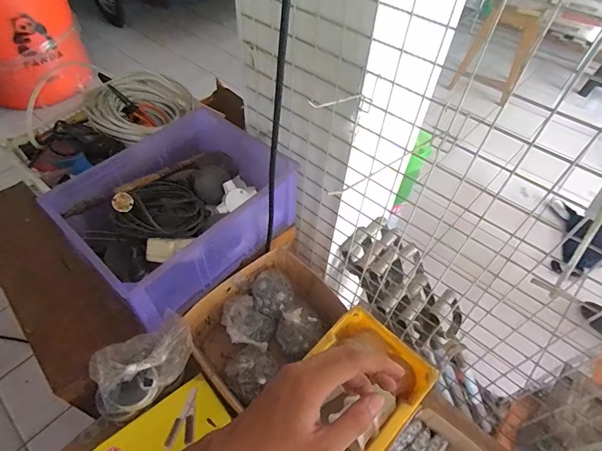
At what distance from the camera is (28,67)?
82.87 inches

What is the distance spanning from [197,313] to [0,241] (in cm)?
55.3

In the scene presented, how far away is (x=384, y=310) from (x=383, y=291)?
0.050m

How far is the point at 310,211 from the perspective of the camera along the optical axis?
0.933m

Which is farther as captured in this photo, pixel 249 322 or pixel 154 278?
pixel 249 322

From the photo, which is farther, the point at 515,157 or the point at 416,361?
the point at 515,157

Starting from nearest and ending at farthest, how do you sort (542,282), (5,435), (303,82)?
(303,82)
(5,435)
(542,282)

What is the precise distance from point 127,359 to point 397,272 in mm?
721

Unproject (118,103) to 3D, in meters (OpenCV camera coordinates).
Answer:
(-0.477, -0.320, 0.961)

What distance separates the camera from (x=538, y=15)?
7.705 ft

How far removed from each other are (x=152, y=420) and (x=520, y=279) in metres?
1.832

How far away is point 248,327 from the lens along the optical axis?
803 mm

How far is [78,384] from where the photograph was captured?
67.6 cm

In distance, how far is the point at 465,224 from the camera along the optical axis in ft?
6.858

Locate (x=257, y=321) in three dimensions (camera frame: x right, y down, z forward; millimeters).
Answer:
(-94, 208, 815)

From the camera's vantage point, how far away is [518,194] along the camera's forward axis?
85.26 inches

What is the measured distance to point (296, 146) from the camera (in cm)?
82.0

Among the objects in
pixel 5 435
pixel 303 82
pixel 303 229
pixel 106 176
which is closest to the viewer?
pixel 303 82

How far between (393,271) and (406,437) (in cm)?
45.3

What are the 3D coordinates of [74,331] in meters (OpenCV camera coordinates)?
(-0.460, 0.217, 0.742)

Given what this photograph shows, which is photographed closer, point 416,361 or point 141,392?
point 141,392

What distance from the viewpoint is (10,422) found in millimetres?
1296

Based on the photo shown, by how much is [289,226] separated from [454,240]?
1368 millimetres
